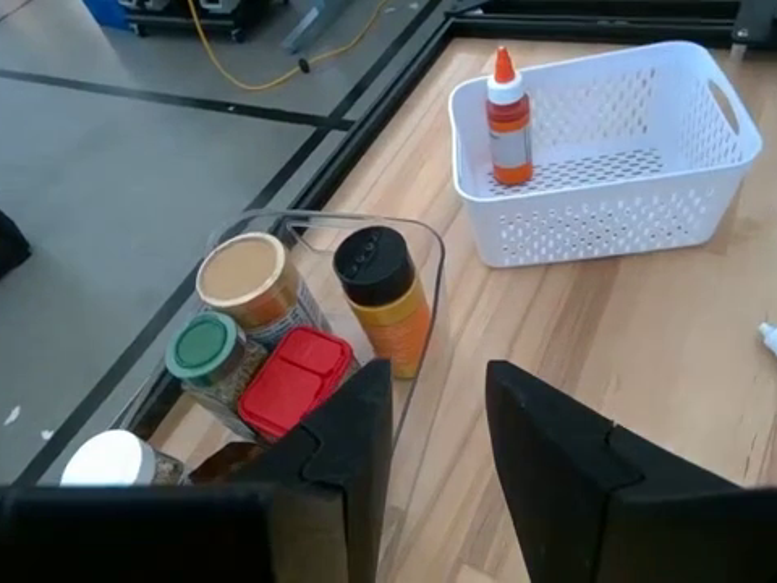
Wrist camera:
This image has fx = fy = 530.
Query: Actual length of the tan-lidded jar at column 251, row 285, please. [centimeters]
Result: approx. 7.1 centimeters
Query: Let me know the depth of the tan-lidded jar at column 251, row 285. [centimeters]
Result: approx. 30.9 centimeters
Query: What distance is there between the tan-lidded jar at column 251, row 285 and the green-lidded jar at column 216, row 358 (centimeters)?
Result: approx. 4.8 centimeters
Query: Quick one: is the black lid at column 374, row 266 under 7.4 centimeters wide? (Y/N)
Result: Y
Query: How far does the camera sit from the red lid at column 295, row 382 (centimeters)?
Result: approx. 29.5 centimeters
